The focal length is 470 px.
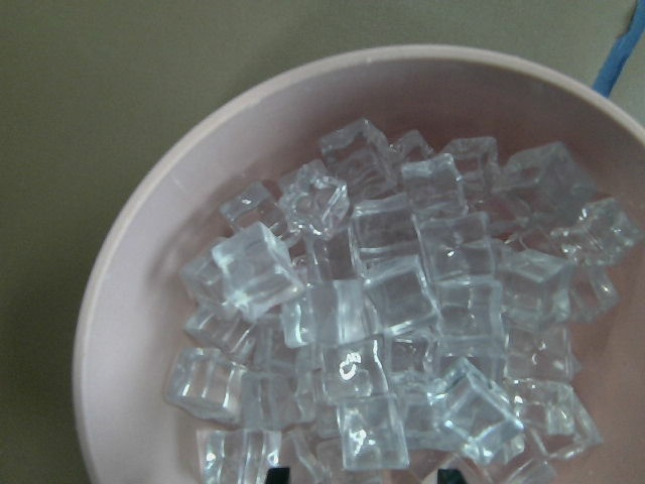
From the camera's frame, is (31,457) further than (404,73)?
Yes

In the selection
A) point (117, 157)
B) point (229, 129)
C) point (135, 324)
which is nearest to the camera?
point (229, 129)

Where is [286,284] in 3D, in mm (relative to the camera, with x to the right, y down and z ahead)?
(-13, 15, 158)

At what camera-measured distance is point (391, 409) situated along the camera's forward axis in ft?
0.544

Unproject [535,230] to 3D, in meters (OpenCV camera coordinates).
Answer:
(0.078, -0.004, 0.172)

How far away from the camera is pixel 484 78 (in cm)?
13.3

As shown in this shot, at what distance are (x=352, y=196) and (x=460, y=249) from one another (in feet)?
0.144

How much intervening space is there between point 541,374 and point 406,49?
127 mm

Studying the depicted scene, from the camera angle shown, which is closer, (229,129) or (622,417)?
(229,129)

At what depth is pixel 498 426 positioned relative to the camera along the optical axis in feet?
0.499

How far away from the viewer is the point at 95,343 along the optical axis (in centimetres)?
13.4

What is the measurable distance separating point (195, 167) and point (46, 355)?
0.518 ft

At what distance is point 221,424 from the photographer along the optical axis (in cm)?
19.0

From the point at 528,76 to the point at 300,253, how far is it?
9.4 centimetres

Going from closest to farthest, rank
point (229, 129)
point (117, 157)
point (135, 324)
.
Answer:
point (229, 129) < point (135, 324) < point (117, 157)

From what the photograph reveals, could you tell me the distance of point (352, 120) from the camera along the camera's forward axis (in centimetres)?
17.2

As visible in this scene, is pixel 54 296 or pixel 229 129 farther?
pixel 54 296

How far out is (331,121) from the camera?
165 millimetres

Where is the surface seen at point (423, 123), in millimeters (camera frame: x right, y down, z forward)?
(38, -45, 178)

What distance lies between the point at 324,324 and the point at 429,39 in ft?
0.472

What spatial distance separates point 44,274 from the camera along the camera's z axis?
22.5cm

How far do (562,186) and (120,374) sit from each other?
6.39 inches

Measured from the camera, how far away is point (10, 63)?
21.0cm
